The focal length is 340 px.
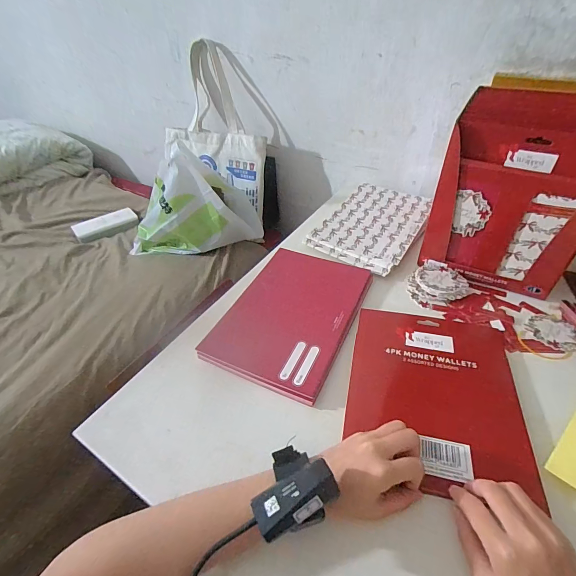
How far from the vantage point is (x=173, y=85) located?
38.72 inches

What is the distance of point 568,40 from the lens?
1.749 ft

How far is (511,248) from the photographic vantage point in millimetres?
505

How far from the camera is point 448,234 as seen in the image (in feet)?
1.760

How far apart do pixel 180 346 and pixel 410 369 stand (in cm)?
31.6

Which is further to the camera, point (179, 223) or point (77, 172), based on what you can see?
point (77, 172)

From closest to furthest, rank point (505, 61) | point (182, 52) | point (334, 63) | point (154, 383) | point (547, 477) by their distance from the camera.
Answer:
point (547, 477) < point (154, 383) < point (505, 61) < point (334, 63) < point (182, 52)

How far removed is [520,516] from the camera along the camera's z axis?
265 millimetres

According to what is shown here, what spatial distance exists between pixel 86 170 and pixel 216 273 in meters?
0.857

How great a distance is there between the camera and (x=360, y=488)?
29.6cm

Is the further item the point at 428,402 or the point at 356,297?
the point at 356,297

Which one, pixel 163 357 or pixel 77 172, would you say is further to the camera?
pixel 77 172

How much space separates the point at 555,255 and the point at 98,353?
0.778 m

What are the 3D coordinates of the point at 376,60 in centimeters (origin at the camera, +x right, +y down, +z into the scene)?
(18.3, -46.8, 68.8)

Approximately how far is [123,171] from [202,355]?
124.1cm

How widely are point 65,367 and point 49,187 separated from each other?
33.88 inches

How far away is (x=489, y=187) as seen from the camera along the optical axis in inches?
18.61

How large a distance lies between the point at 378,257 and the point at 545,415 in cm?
31.8

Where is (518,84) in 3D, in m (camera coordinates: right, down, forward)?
(0.406, -0.358, 0.587)

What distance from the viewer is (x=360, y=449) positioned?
0.312 metres

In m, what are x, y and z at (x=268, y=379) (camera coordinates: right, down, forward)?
(-0.025, 0.117, 0.428)

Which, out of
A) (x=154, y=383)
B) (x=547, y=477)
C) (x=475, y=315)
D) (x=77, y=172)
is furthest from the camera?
(x=77, y=172)

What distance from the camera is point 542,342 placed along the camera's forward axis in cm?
46.6
